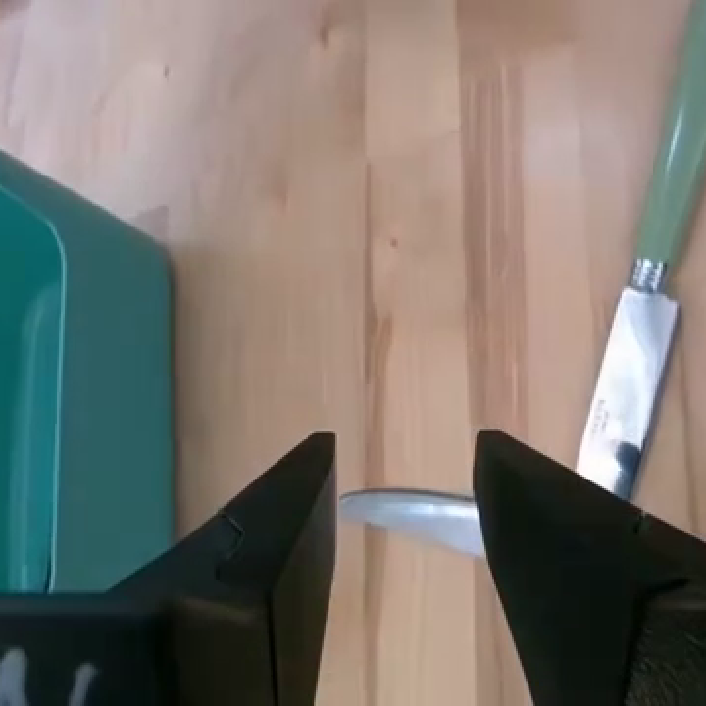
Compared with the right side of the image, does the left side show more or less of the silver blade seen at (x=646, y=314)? Less
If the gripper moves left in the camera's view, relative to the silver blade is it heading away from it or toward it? Away from it
